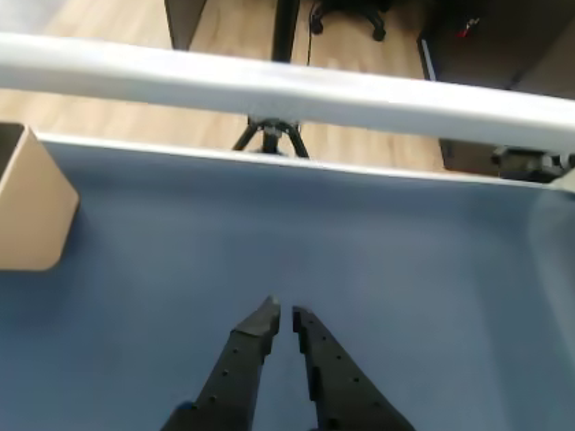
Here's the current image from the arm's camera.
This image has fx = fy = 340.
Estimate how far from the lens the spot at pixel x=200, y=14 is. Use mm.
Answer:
1806 mm
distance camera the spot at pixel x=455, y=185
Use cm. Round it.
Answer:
35 cm
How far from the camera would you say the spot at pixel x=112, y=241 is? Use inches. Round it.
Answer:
11 in
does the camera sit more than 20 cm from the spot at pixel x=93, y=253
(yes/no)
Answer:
yes
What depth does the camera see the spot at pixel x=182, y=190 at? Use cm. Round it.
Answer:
31 cm
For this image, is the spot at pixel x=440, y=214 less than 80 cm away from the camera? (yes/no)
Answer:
yes
